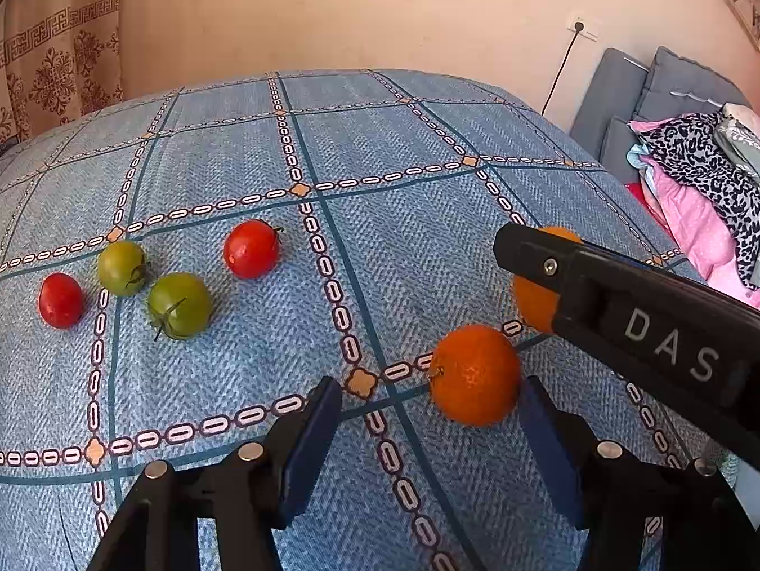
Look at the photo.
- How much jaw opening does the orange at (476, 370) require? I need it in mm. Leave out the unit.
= 34
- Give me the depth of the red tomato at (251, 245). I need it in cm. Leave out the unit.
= 14.3
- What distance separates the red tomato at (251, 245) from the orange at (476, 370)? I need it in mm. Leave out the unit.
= 111
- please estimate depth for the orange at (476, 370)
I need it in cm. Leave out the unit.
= 11.7
